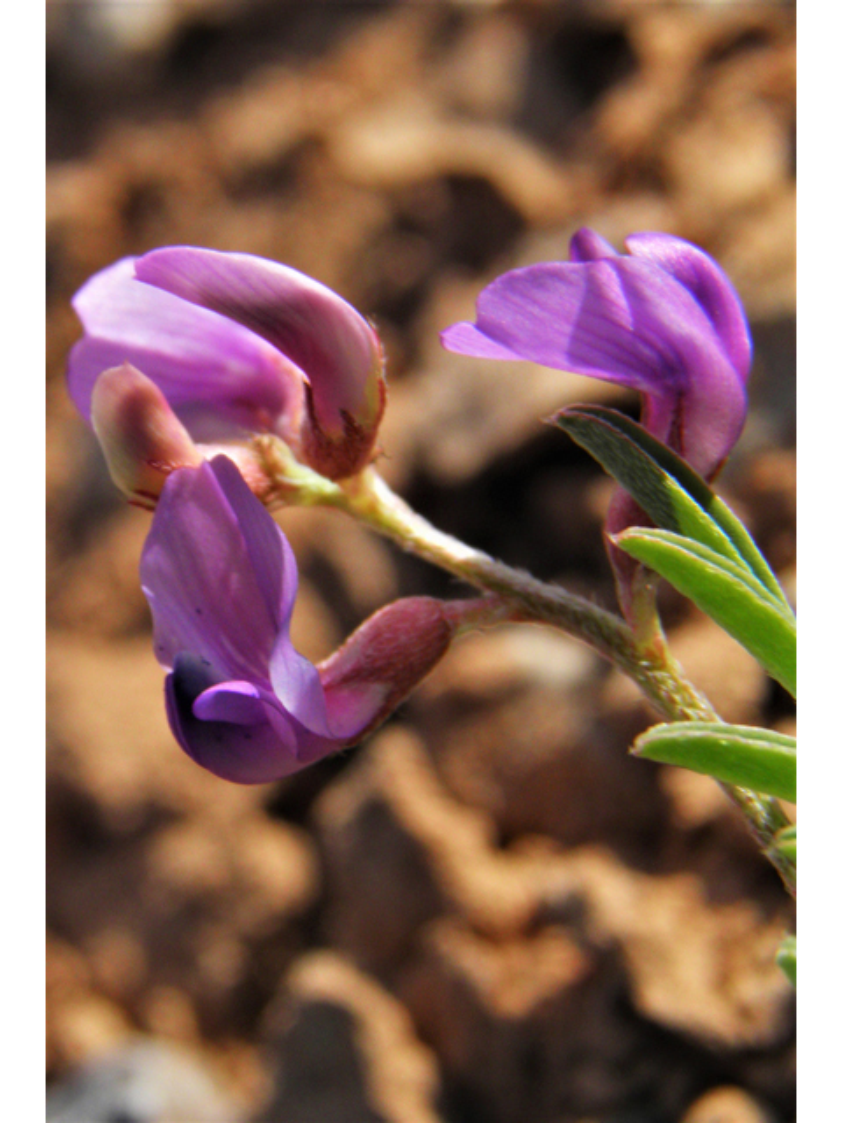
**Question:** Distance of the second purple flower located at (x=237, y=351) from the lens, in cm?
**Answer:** about 7 centimeters

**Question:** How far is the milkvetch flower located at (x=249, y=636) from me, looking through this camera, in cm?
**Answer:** about 6 centimeters

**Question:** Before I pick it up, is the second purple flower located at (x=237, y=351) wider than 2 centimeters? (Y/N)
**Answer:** N

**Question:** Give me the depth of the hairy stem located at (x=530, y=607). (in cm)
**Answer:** about 6 centimeters

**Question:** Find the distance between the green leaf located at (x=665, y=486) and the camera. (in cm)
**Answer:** about 6 centimeters

